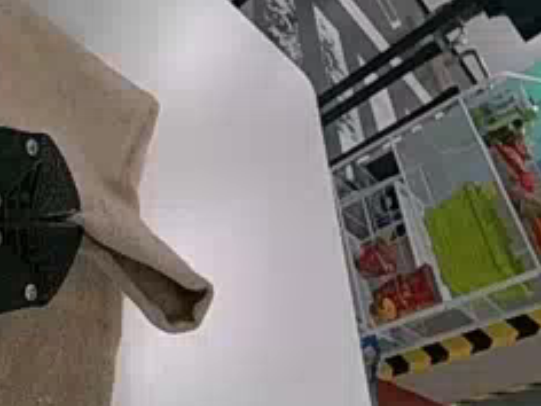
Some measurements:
### how far away is the spot at pixel (294, 35) from the camera in this shot
I need it in m. No need to be exact.
~4.0 m.

### camera to the spot at pixel (310, 207) distance pls
I need it in m. No need to be exact.
~0.7 m.

### Compare the depth of the spot at pixel (489, 331) and the spot at pixel (473, 241). Which is farther?
The spot at pixel (489, 331).

### From the camera, how far is the spot at pixel (484, 127)? I need it in m. No need to be exact.
~1.7 m.

### Under 1 m from the camera, the spot at pixel (400, 395)?
No.

### How far from the camera would you say the spot at pixel (244, 253) is? I need it in m. No need to be exact.
~0.5 m.

### How far apart, point to point, are the spot at pixel (489, 331) and the spot at pixel (473, 241)? I need it in m. No need to be exact.
~0.7 m.

